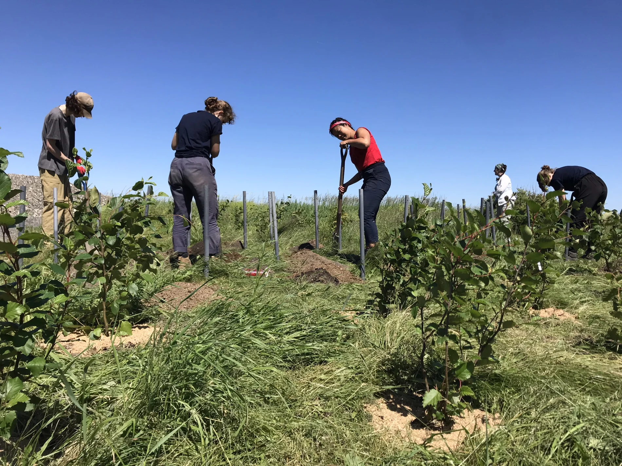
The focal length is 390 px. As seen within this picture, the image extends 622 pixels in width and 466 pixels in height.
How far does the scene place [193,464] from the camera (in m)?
1.39

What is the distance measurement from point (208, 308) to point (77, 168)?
3.48ft

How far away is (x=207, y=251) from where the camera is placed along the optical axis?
12.8ft

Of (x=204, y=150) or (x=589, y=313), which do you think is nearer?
(x=589, y=313)

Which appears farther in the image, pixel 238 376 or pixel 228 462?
pixel 238 376

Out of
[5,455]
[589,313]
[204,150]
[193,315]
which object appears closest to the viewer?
[5,455]

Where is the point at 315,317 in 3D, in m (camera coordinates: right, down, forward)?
(0.03, 0.55, 2.53)

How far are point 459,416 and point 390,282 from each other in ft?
3.87

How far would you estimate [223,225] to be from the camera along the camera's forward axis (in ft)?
26.0

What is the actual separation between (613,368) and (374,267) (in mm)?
2617

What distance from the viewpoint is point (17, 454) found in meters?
1.32

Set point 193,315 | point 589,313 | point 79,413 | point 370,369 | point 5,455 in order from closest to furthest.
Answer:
point 5,455 → point 79,413 → point 370,369 → point 193,315 → point 589,313

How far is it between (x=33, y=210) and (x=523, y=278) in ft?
33.3

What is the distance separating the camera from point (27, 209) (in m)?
8.26

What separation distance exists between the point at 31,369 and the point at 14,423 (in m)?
0.25

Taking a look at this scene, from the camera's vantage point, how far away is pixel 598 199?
19.2 feet

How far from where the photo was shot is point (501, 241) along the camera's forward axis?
7.09m

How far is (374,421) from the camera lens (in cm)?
171

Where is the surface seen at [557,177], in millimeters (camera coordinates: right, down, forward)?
(3813, -861, 6008)

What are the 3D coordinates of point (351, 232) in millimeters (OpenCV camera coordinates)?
(752, -18, 7219)

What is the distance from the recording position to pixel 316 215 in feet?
20.0

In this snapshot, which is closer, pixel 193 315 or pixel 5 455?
pixel 5 455

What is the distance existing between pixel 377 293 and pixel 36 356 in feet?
6.55
